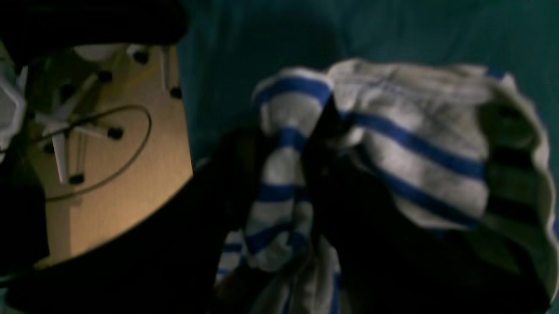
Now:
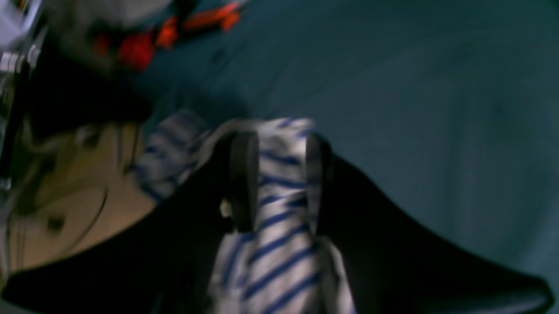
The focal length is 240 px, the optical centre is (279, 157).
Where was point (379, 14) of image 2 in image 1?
out of view
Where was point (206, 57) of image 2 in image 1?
out of view
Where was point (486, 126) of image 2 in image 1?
out of view
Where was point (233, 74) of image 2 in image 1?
out of view
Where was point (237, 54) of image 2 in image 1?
out of view
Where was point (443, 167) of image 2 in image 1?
out of view
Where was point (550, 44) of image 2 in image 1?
out of view
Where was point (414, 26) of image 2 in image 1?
out of view
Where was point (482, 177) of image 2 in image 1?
out of view
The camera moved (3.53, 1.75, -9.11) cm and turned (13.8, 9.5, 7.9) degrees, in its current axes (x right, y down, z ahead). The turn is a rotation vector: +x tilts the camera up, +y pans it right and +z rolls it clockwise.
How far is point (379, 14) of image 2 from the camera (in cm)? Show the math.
Same point in image 1: out of view, so can't triangulate
Estimated depth: about 28.7 cm
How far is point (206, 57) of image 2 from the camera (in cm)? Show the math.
Same point in image 1: out of view, so can't triangulate
Estimated depth: about 32.4 cm
